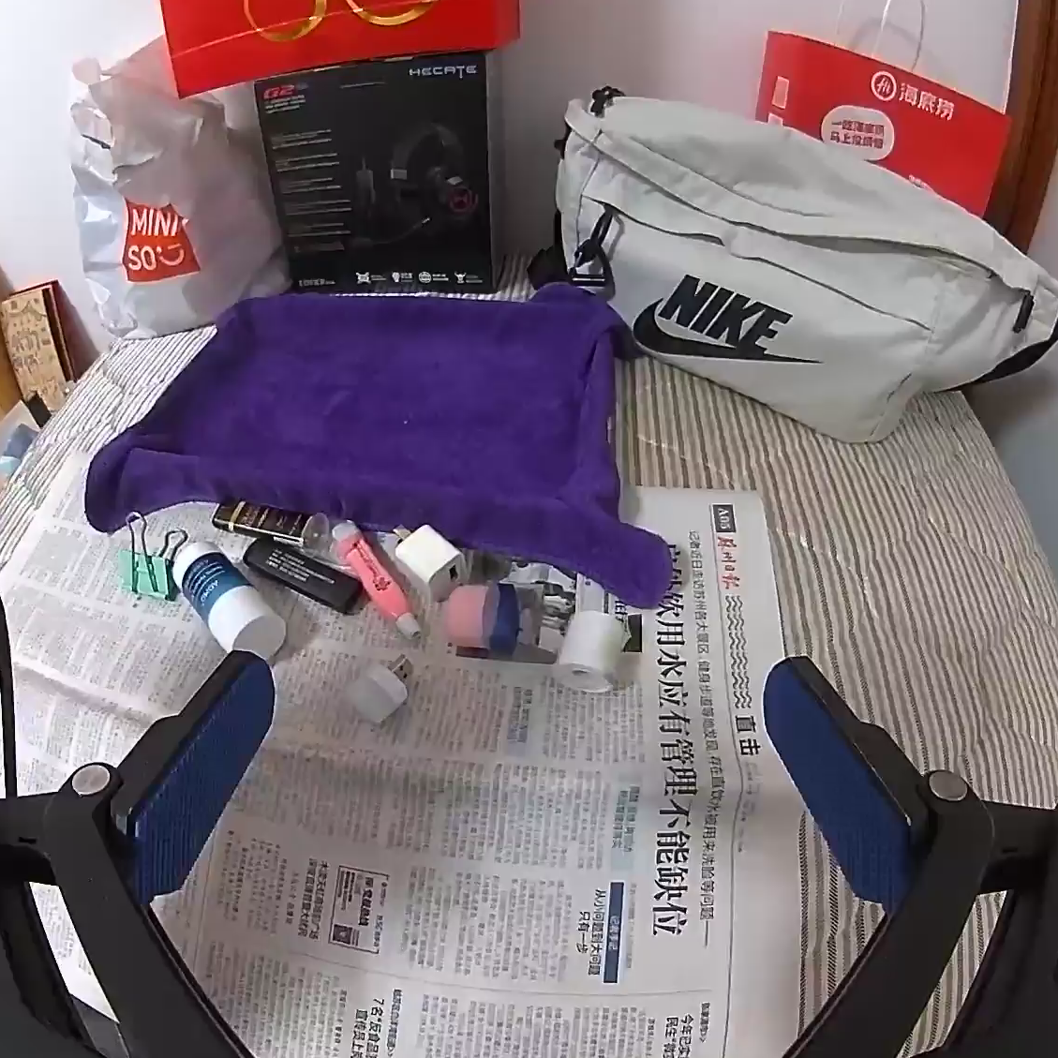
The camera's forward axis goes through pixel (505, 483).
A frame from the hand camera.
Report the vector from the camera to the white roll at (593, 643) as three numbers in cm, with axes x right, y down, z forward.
3.6, 7.5, 27.7
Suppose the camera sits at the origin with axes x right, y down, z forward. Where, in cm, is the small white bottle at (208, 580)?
-16.9, 4.8, 27.7
